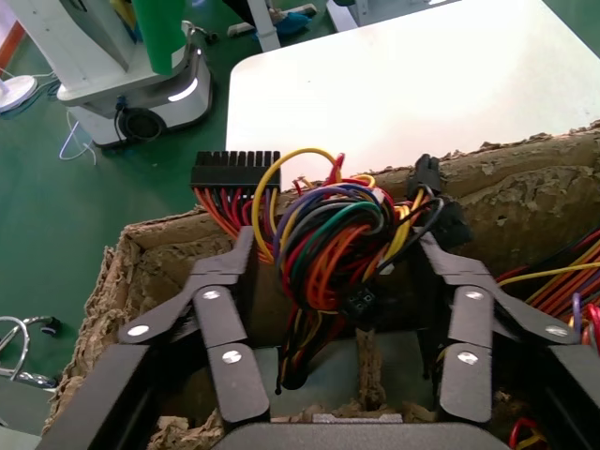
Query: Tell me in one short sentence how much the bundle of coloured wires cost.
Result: The photo can't show how much the wires cost.
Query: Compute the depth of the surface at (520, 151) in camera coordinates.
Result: ~18 centimetres
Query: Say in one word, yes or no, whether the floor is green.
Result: Yes
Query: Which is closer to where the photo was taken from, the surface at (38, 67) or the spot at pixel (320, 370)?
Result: The spot at pixel (320, 370)
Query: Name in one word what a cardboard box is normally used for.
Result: Storage
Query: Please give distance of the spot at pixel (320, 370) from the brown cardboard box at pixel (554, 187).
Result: ~17 centimetres
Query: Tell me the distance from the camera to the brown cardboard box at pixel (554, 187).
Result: ~18 centimetres
